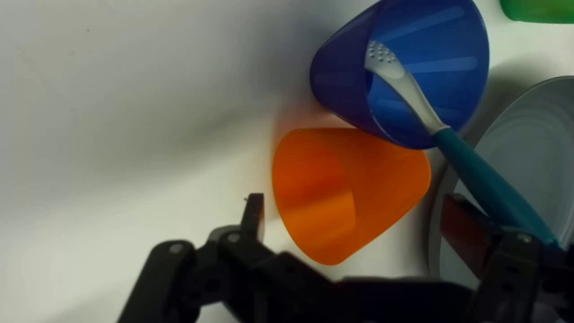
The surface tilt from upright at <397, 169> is 66 degrees.
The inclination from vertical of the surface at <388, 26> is 18 degrees.
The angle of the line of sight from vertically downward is 25 degrees.
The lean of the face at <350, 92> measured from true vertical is 6 degrees.
